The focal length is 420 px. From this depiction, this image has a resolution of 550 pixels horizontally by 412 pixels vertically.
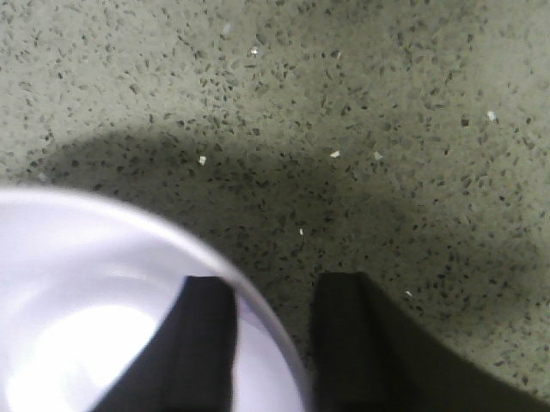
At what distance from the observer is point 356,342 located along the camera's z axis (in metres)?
0.08

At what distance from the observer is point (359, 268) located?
145 mm

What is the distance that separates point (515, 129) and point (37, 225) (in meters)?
0.15

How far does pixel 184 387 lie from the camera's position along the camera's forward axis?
6.8 centimetres

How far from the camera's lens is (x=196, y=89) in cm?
14.4

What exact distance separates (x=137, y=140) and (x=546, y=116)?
0.14 metres

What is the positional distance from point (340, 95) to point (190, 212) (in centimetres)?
6.4

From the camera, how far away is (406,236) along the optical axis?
145 millimetres

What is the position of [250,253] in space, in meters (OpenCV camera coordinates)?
(-0.008, 0.021, 0.145)

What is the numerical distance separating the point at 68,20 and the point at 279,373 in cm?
13.4

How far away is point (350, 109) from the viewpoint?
143 millimetres

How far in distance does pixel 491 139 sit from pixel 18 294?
0.17m

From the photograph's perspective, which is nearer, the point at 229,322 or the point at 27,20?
the point at 229,322

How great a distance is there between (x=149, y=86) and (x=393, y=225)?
0.310 ft

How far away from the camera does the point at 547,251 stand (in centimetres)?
14.4

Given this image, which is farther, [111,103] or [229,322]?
[111,103]

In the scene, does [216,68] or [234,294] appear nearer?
[234,294]

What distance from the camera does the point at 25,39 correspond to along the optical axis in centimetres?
14.3

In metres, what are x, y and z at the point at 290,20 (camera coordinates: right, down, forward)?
(0.006, -0.058, 0.142)

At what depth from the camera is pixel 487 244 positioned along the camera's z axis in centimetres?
14.4

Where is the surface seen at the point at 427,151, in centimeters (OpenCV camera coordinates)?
(5.1, -1.4, 14.3)
